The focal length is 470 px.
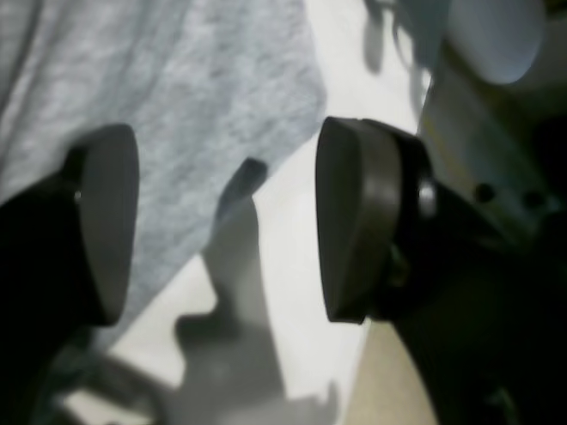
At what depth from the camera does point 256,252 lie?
0.557 feet

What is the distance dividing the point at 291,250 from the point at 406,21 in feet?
0.57

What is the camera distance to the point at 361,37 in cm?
24.9

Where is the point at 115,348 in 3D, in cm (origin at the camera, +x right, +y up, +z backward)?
(-4.8, -3.9, -13.1)

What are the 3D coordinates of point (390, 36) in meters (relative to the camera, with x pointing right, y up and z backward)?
(0.060, 0.100, -0.265)

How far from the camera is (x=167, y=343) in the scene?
0.14m

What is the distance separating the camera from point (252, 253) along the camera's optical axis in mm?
168

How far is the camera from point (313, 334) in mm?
181

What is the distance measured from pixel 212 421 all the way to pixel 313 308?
0.188 feet

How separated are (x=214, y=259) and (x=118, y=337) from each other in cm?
4.0

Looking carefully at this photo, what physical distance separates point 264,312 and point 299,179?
0.05 m

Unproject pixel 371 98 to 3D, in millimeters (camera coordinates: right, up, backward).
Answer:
(45, 60, -248)

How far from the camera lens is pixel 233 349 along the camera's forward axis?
156 mm

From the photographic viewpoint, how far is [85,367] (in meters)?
0.12

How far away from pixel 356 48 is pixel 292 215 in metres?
0.11

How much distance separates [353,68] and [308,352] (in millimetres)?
144

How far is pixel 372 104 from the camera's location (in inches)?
9.71

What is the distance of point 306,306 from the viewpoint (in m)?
0.18
